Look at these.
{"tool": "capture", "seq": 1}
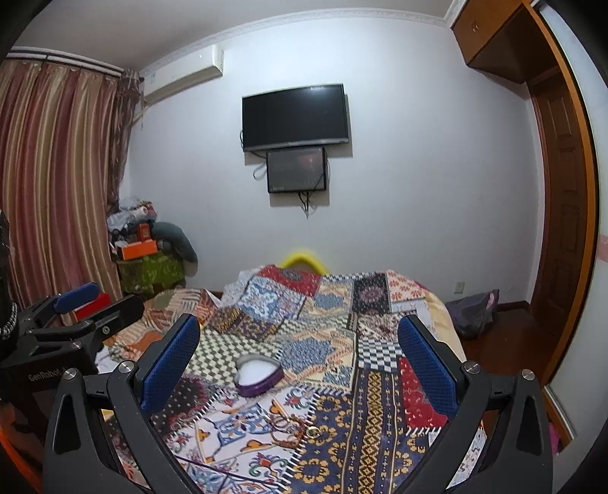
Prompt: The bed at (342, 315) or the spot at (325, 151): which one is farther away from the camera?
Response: the spot at (325, 151)

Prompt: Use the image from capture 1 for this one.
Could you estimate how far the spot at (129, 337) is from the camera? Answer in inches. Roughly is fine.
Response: 30 in

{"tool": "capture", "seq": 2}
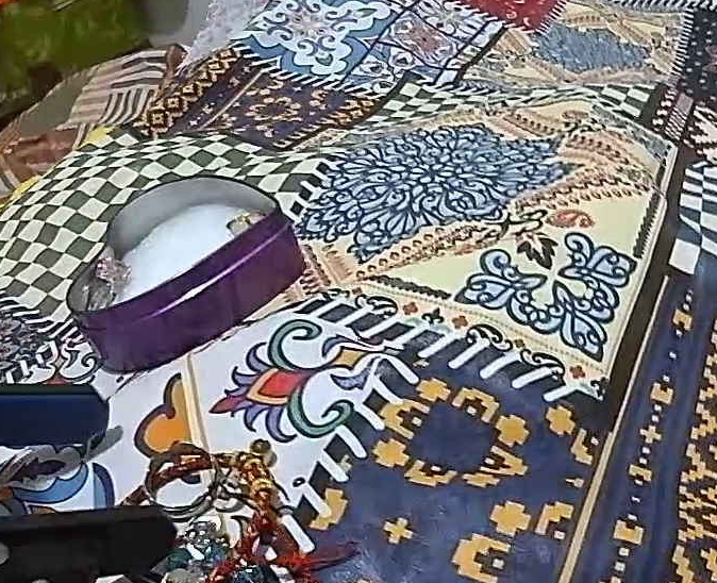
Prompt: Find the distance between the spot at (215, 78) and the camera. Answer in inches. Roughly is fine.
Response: 21 in

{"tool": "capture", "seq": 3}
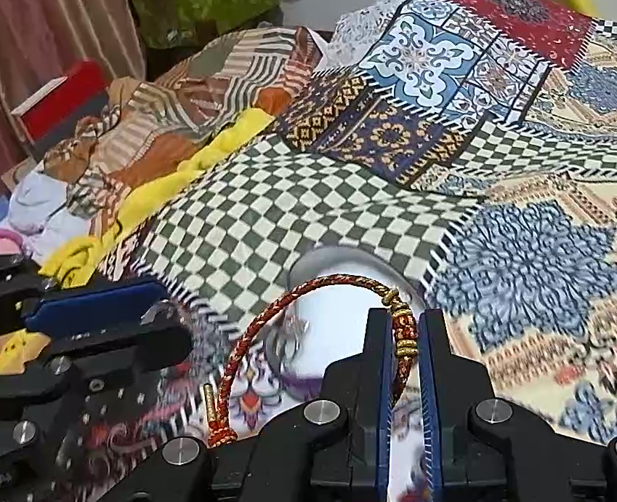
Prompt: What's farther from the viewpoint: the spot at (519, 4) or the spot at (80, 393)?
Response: the spot at (519, 4)

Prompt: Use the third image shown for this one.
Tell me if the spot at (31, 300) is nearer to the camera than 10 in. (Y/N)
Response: Y

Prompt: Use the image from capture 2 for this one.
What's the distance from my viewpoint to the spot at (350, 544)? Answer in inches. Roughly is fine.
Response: 6 in

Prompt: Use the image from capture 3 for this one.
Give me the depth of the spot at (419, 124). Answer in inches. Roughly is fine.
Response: 18 in

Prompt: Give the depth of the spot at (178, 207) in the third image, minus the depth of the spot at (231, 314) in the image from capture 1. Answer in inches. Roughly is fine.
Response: -11 in

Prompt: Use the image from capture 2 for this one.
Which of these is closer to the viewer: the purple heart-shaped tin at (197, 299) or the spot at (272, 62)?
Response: the purple heart-shaped tin at (197, 299)

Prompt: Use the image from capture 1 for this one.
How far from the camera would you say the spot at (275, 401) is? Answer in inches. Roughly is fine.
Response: 13 in

